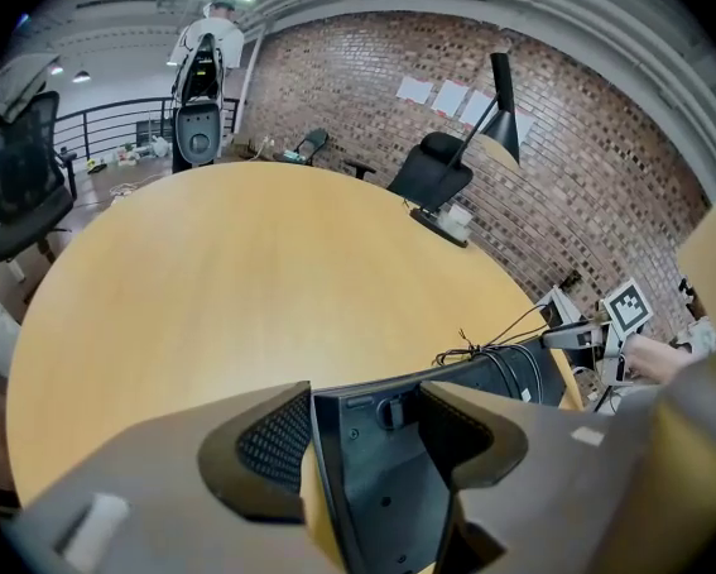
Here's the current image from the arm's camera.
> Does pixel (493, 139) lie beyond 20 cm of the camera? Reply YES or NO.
YES
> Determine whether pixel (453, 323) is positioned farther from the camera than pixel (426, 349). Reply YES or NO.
YES
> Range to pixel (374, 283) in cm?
24.5 cm
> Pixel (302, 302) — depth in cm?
18.3 cm
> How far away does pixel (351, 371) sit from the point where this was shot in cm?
15.1 cm
